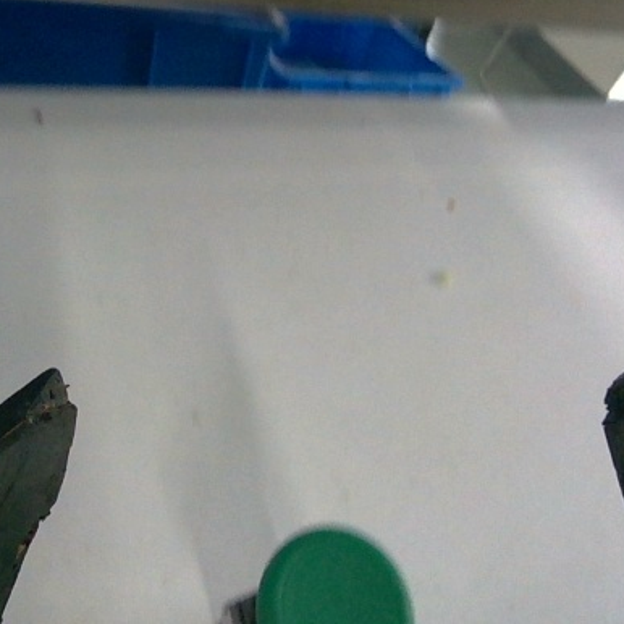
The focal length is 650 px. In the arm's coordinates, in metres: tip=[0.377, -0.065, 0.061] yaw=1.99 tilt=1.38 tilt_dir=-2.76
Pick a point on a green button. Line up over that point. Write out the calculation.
Green button: at (335, 584)
Going straight down, the gripper lands at: (253, 595)
Error right in the image ≈ 0.021 m
Error up in the image ≈ 0.005 m
Image right, in the arm's axes = (cos(yaw), sin(yaw)) = (cos(1.99), sin(1.99)) = (-0.407, 0.913)
Image up, in the arm's axes = (-sin(yaw), cos(yaw)) = (-0.913, -0.407)
Move = error right × image right + error up × image up = 0.021 × (-0.407, 0.913) + 0.005 × (-0.913, -0.407) = (-0.013, 0.017) m
New position = tip + move = (0.377, -0.065) + (-0.013, 0.017) = (0.364, -0.048) m
Length of the move = √((-0.013)² + 0.017²) = 0.021 m
Lined up before moving (within 0.02 m)? 0.021 ≥ 0.02, so no
